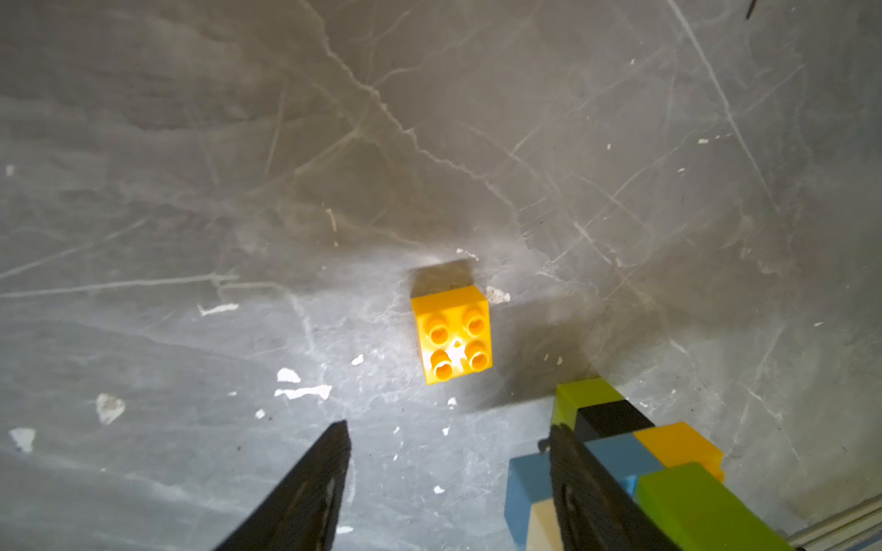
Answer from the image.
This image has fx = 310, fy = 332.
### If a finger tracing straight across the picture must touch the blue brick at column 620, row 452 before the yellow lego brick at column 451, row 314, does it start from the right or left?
Right

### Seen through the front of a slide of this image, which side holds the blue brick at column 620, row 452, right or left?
Right

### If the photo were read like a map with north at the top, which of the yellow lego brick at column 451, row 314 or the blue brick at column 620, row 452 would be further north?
The yellow lego brick

